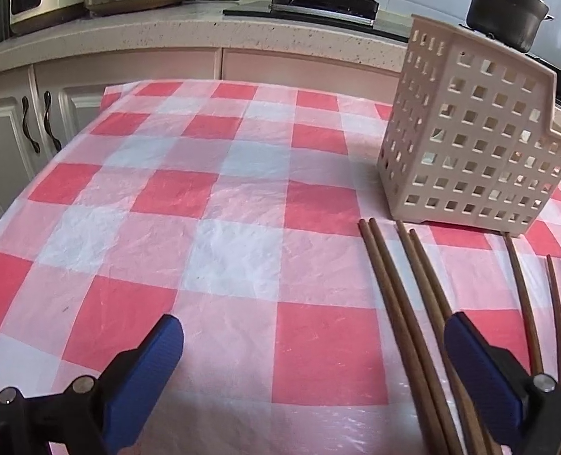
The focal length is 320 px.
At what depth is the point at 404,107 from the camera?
21.4 cm

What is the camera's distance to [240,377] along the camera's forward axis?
0.137 m

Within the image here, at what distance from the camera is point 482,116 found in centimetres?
16.3

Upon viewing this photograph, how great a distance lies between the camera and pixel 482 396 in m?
0.072

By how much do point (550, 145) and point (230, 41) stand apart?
392mm

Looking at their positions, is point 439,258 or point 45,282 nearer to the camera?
point 45,282

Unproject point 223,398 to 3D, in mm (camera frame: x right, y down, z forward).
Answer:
(-27, 77, 129)

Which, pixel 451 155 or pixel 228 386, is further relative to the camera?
pixel 451 155

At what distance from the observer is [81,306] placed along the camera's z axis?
6.01 inches

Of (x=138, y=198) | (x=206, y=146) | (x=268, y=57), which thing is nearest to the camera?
(x=138, y=198)

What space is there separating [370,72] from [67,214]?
0.408 m

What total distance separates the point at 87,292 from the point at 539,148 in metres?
0.314

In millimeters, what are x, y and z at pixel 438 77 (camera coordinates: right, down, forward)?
(91, -90, 157)

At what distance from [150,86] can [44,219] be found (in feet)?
0.954

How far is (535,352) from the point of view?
0.144 metres

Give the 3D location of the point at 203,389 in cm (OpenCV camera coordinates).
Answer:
(-3.7, 7.4, 13.1)

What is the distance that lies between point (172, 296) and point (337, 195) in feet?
0.480

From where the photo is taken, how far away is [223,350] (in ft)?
0.482

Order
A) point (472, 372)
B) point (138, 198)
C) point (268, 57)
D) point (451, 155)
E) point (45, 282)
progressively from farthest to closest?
point (268, 57) → point (138, 198) → point (451, 155) → point (45, 282) → point (472, 372)

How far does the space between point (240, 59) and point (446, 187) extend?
0.345 metres

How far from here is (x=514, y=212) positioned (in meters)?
0.212

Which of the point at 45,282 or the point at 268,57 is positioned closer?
the point at 45,282

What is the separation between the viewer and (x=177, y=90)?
399mm
